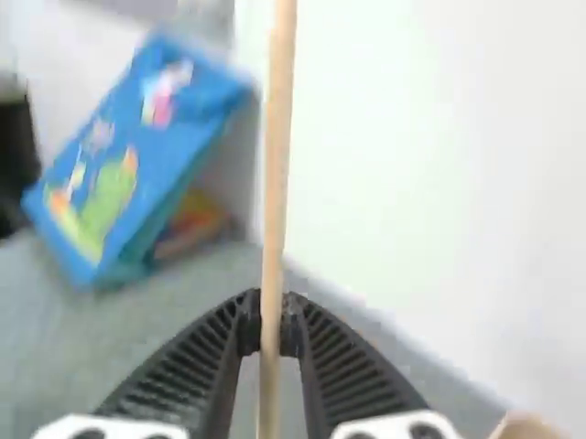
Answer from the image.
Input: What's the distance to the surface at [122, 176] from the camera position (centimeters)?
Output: That's 46.8 cm.
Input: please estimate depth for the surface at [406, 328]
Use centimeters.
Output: 43.0 cm.
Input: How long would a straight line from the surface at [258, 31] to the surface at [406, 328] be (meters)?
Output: It comes to 0.340 m.
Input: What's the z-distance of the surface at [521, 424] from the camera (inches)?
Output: Looks like 7.4 in.
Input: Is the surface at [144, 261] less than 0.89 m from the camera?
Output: yes
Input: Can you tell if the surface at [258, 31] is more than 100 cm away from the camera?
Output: no
